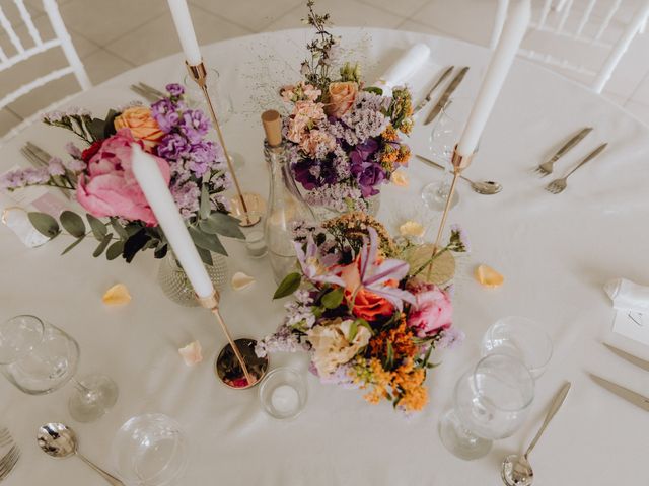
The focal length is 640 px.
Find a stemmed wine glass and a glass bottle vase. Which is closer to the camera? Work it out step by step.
Stemmed wine glass: at (445, 149), depth ~ 105.9 cm
Glass bottle vase: at (282, 213), depth ~ 88.8 cm
Comparison: 88.8 < 105.9
Answer: glass bottle vase
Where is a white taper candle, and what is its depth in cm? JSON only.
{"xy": [169, 219], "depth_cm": 61.4}
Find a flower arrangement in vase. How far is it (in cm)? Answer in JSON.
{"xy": [365, 310], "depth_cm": 69.3}
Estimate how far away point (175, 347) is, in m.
0.902
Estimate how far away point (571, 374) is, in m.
0.856
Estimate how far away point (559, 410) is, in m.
0.829
